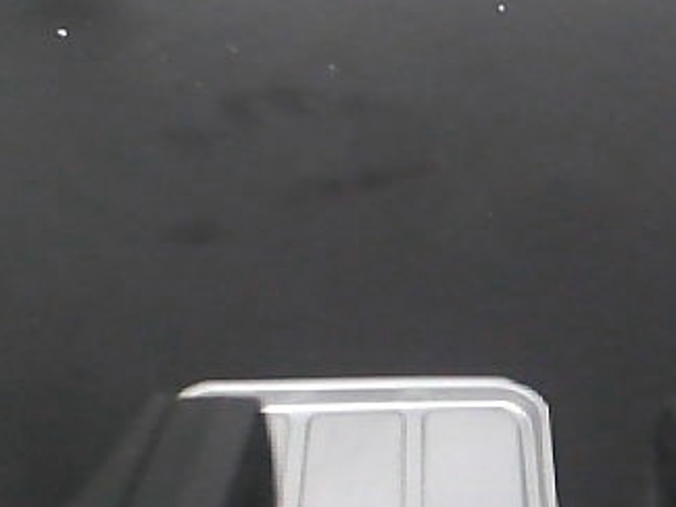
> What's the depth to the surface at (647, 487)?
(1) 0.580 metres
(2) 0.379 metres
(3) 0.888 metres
2
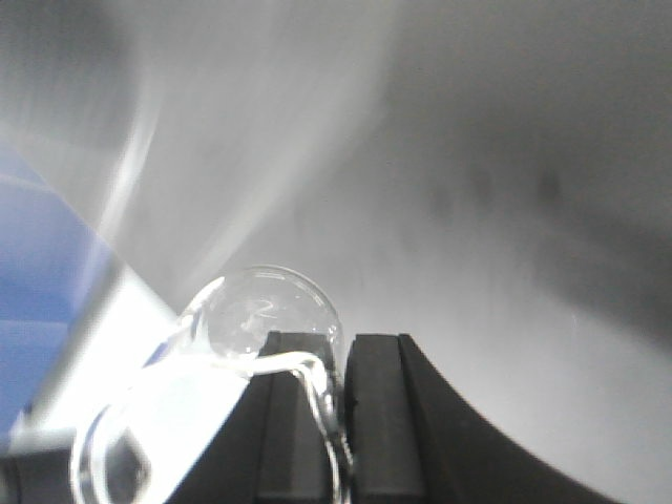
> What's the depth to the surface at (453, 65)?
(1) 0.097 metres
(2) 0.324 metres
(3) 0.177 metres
2
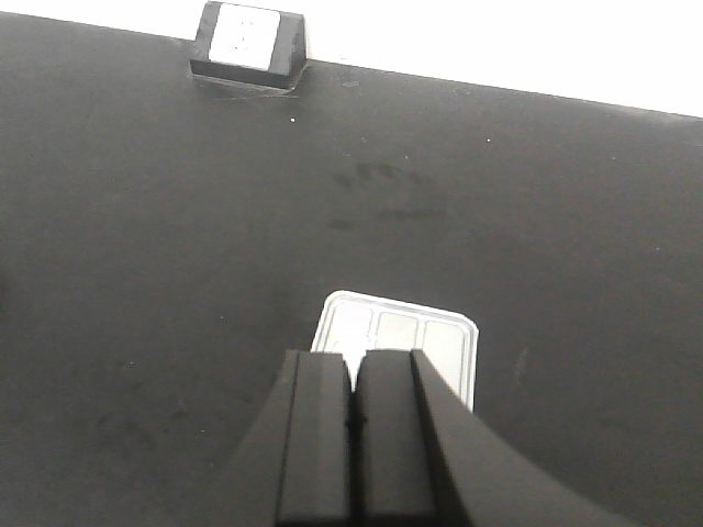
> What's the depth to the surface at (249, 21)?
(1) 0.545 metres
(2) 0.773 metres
2
